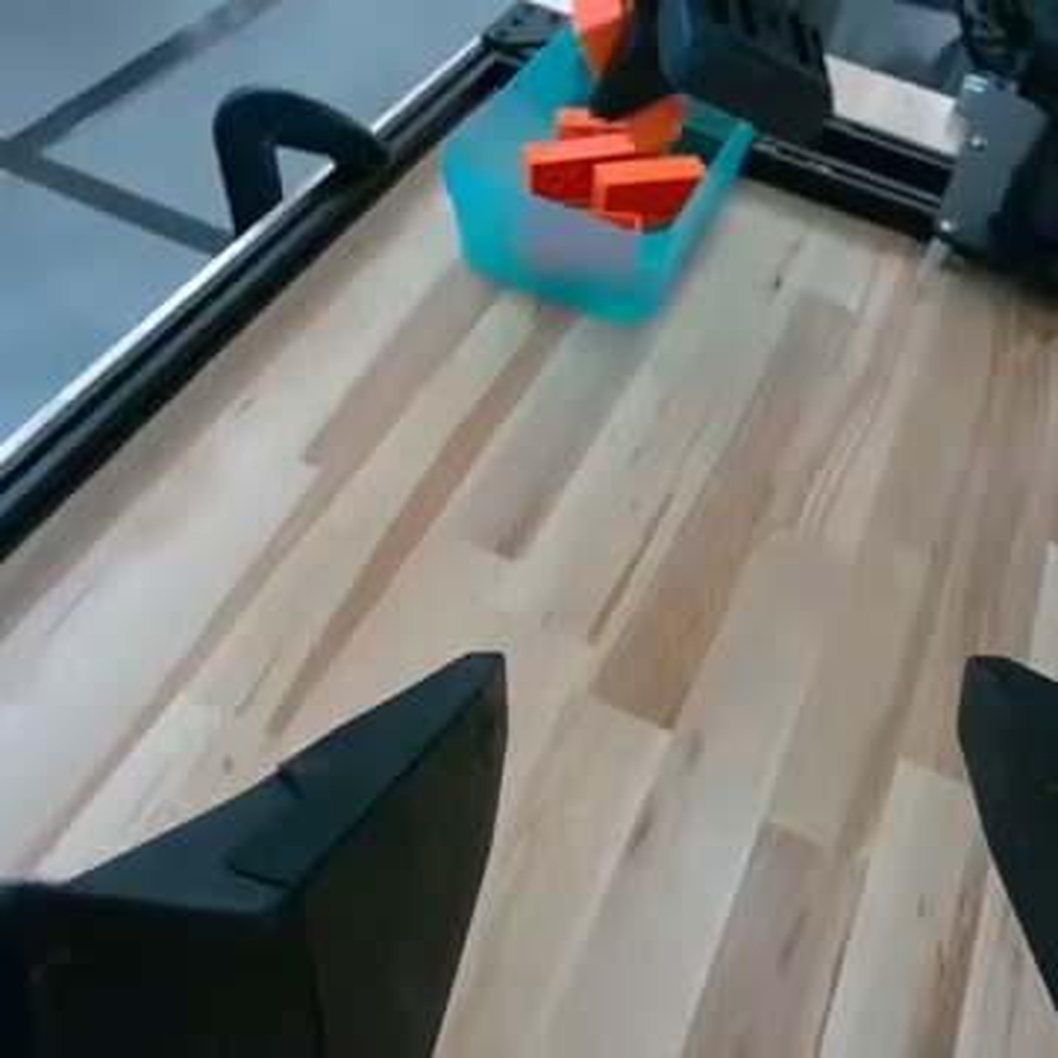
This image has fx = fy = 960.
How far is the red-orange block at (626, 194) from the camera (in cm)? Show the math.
Physical size ≈ 5.6 cm
Opposite edges: (591, 197), (691, 190)
Apparent size = sqrt((691 - 591)^2 + (197 - 190)^2) = 100 px
Distance from the camera = focal length * physical size / apparent size = 960 * 5.6 / 100 = 53.8 cm
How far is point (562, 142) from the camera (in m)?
0.542
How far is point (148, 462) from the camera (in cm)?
41.6
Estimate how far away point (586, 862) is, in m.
0.343
